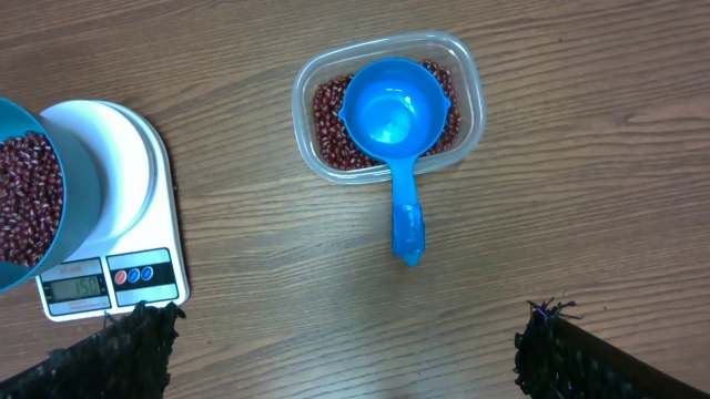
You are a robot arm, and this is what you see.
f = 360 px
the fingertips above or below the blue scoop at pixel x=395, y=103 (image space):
Below.
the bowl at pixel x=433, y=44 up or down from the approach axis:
Up.
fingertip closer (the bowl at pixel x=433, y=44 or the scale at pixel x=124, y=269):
The bowl.
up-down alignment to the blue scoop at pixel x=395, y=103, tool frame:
Up by 11 mm.
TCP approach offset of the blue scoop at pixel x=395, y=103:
275 mm.
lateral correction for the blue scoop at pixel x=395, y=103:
Right.
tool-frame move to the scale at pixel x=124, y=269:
Left by 234 mm, down by 147 mm, forward by 228 mm.
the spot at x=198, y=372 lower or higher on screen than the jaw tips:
Lower.
